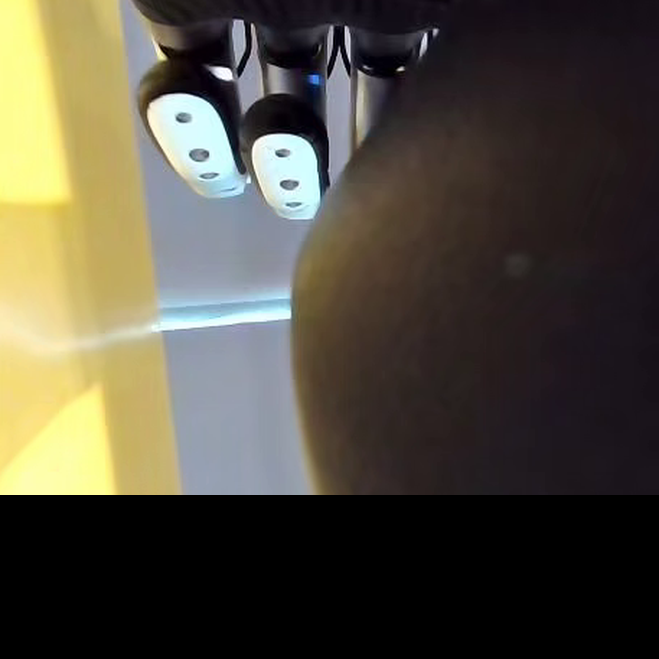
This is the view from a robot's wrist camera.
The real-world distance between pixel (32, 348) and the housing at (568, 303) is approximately 23 centimetres.
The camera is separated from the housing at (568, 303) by 5 centimetres.
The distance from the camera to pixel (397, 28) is 8 centimetres.
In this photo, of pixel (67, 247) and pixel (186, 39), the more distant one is pixel (67, 247).
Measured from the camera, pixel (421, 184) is 6 centimetres away.
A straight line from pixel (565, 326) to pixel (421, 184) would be 3 centimetres long.
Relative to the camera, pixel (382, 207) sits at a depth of 7 centimetres.
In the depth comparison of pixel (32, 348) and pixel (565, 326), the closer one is pixel (565, 326).
